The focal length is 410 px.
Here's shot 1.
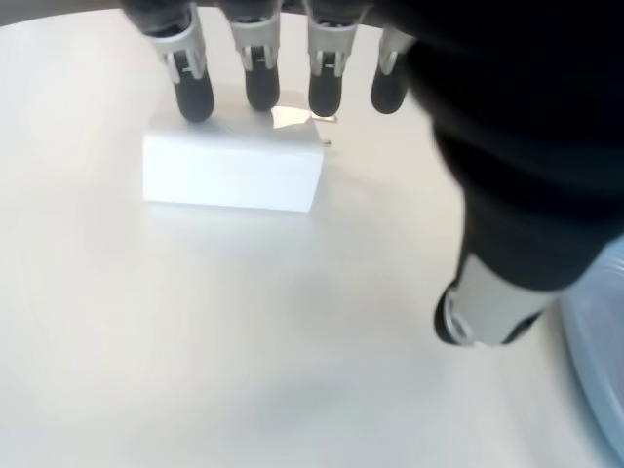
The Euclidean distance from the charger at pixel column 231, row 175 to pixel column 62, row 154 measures 7.7 centimeters.
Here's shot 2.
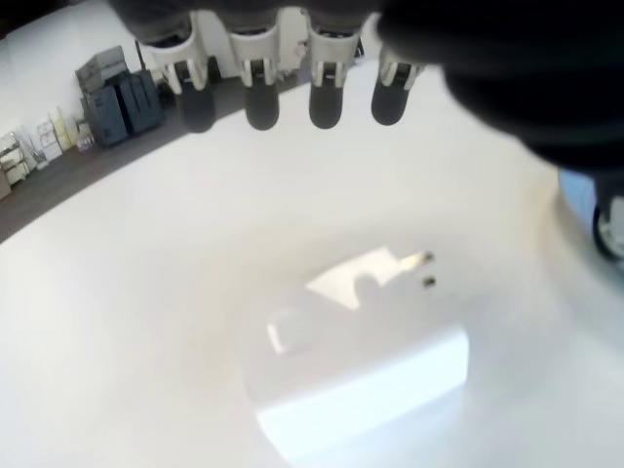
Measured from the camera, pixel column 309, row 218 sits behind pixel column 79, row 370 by 7.4 centimeters.
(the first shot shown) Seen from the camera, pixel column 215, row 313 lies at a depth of 10.4 centimeters.
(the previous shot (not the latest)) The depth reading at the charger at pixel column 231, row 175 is 12.7 centimeters.
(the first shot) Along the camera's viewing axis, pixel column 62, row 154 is 13.7 centimeters out.
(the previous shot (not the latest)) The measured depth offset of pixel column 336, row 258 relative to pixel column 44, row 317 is 4.2 centimeters.
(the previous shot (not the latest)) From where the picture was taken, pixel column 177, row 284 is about 10.8 centimeters away.
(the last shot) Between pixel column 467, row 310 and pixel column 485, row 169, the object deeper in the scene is pixel column 485, row 169.
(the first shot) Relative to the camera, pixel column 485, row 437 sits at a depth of 9.1 centimeters.
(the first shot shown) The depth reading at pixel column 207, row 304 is 10.5 centimeters.
